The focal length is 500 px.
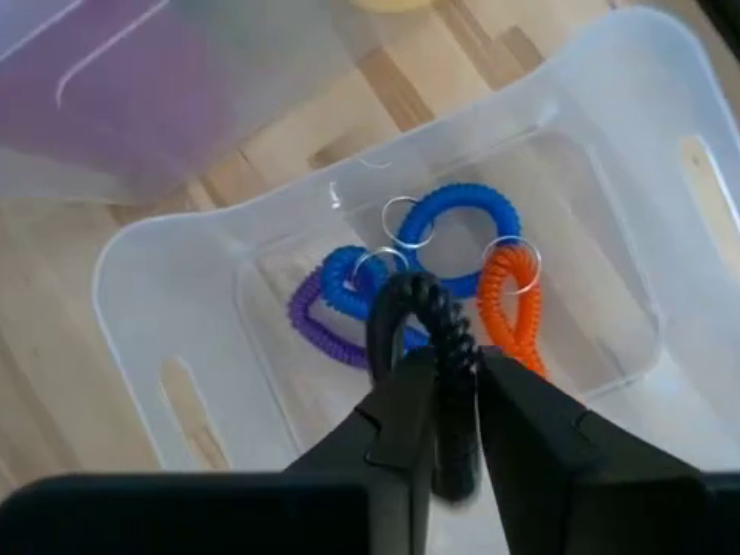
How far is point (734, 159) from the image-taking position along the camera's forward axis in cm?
13.6

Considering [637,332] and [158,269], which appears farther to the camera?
[637,332]

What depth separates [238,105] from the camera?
20.0cm

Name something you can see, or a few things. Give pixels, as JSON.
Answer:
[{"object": "black coiled ring", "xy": [435, 333]}]

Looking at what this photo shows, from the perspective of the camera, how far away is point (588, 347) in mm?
216

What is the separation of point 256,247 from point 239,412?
0.08m

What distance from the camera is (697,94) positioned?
140 millimetres

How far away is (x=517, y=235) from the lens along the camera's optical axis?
0.21 m

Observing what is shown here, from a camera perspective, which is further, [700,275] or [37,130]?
[700,275]

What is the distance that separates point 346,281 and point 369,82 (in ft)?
0.30

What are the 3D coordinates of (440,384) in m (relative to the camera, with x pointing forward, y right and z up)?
(0.097, 0.014, -0.021)

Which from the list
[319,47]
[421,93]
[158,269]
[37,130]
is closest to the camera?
[37,130]

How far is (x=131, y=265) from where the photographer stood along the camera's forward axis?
0.536 ft

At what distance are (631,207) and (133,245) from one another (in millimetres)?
196

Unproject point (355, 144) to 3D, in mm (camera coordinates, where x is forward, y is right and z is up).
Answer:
(229, -6, 61)

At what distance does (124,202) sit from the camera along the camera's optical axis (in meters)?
0.23

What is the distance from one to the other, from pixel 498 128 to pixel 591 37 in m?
0.07

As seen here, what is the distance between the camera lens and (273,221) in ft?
0.76
